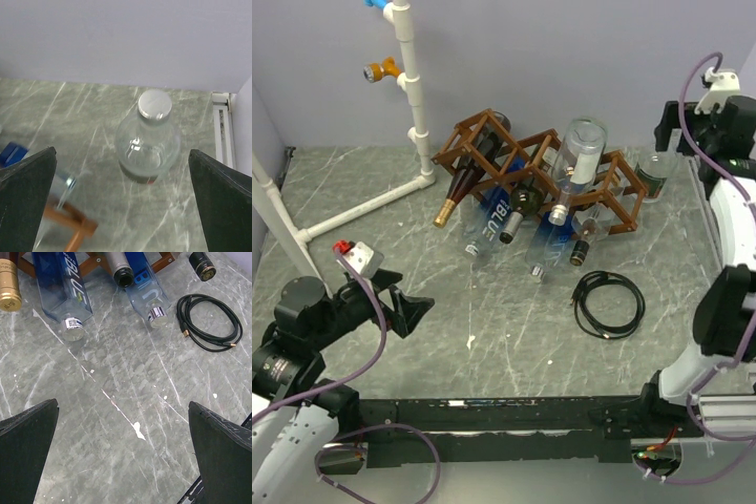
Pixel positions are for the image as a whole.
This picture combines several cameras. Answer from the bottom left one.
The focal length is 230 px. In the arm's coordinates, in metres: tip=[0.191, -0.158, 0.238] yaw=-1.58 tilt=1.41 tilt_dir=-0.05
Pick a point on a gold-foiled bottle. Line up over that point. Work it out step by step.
Gold-foiled bottle: at (7, 289)
Going straight down, the gripper lands at: (93, 463)
Error right in the image ~ -0.135 m
Error up in the image ~ 0.174 m
Image right, in the arm's axes = (cos(yaw), sin(yaw)) = (cos(-1.58), sin(-1.58)) = (-0.009, -1.000)
Image up, in the arm's axes = (-sin(yaw), cos(yaw)) = (1.000, -0.009)
Move = error right * image right + error up * image up = -0.135 * (-0.009, -1.000) + 0.174 * (1.000, -0.009) = (0.175, 0.133) m
Goal = tip + move = (0.191, -0.158) + (0.175, 0.133) = (0.366, -0.025) m
Distance to move = sqrt(0.175**2 + 0.133**2) = 0.220 m
Already lined up (within 0.02 m)? 0.220 >= 0.02, so no
